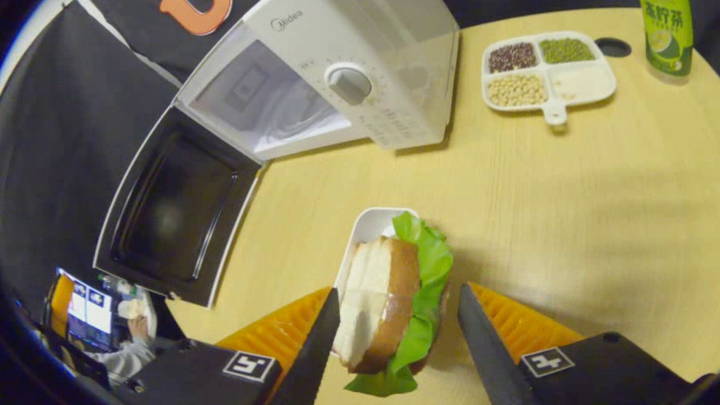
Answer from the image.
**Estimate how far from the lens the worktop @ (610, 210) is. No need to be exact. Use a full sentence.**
The worktop @ (610, 210) sits 16 cm from the camera.

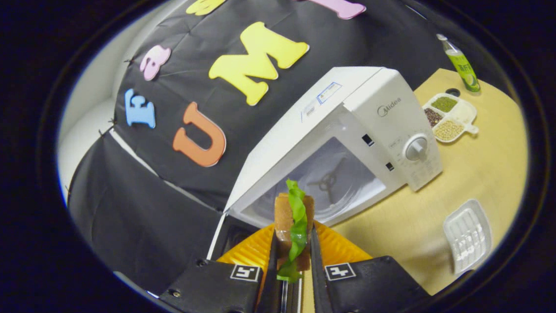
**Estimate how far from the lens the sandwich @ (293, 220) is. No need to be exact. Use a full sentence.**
The sandwich @ (293, 220) sits 11 cm from the camera.

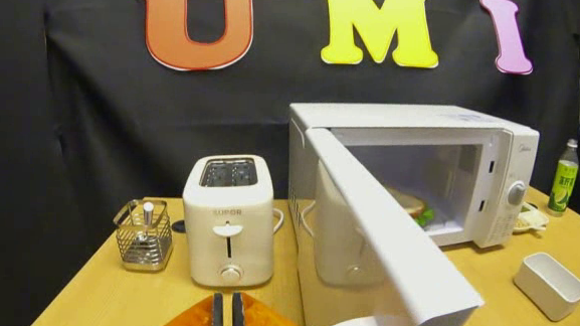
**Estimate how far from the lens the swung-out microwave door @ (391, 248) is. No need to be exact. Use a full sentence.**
The swung-out microwave door @ (391, 248) sits 13 cm from the camera.

